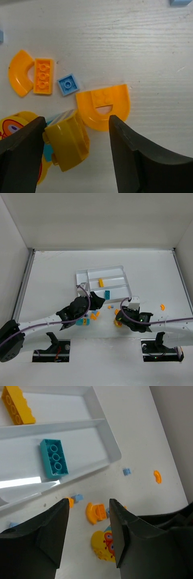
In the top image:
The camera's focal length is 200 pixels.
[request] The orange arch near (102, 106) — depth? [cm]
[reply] 18.1 cm.
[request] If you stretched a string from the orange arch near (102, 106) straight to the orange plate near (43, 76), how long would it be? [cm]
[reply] 6.2 cm.
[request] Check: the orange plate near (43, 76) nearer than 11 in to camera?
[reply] Yes.
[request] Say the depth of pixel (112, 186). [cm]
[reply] 19.7 cm.
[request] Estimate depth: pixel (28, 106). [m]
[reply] 0.188 m.
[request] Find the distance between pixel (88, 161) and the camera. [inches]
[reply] 7.6 in.
